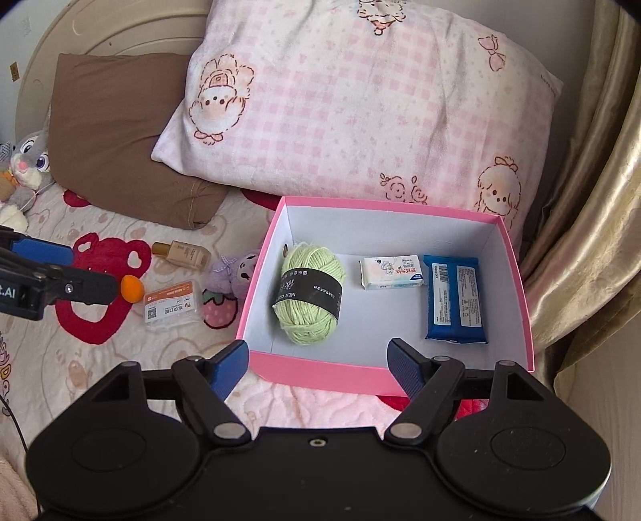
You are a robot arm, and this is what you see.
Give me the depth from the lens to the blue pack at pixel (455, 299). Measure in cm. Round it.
36
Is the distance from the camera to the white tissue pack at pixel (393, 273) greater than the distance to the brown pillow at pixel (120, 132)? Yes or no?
no
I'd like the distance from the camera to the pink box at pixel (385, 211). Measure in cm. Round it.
35
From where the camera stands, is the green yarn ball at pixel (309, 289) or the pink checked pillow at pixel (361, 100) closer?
green yarn ball
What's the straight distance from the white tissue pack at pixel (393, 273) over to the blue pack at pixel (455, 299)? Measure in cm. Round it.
9
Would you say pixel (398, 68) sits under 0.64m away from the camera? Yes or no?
yes
